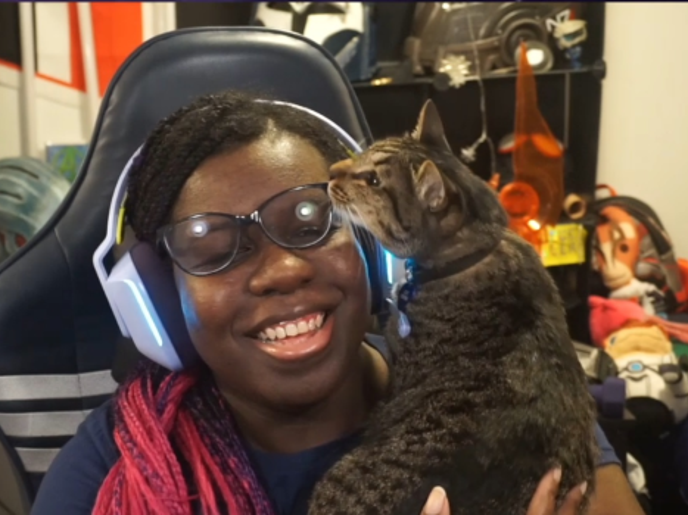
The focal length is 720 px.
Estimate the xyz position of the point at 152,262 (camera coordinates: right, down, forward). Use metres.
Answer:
(-0.23, 0.01, 0.84)

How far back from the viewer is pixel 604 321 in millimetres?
1518

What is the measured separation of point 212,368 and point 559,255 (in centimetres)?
77

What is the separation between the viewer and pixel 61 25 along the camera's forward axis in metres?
2.01

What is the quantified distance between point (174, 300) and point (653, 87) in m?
0.75

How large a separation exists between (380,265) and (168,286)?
261 millimetres

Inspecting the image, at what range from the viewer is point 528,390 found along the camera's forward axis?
2.55 feet

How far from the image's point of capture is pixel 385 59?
1985 mm

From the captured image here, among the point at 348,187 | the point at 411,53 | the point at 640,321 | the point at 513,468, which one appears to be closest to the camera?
the point at 513,468

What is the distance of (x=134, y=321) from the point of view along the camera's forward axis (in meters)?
0.84

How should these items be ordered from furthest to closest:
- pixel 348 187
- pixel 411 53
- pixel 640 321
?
pixel 411 53 → pixel 640 321 → pixel 348 187

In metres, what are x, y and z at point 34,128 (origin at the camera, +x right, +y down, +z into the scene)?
(-0.87, -0.36, 1.96)

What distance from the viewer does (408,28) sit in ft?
6.56

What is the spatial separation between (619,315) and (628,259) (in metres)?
0.16

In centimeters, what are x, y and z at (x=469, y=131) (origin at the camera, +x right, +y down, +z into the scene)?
(25, -25, 146)

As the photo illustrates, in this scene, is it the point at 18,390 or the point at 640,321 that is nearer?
the point at 18,390

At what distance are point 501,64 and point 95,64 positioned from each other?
3.72 ft

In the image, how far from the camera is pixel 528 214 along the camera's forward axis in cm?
120

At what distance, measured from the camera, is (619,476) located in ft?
2.96

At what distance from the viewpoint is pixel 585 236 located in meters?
1.47

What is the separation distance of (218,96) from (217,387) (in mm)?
378

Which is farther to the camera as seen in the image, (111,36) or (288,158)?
(111,36)

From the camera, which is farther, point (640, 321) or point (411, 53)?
point (411, 53)
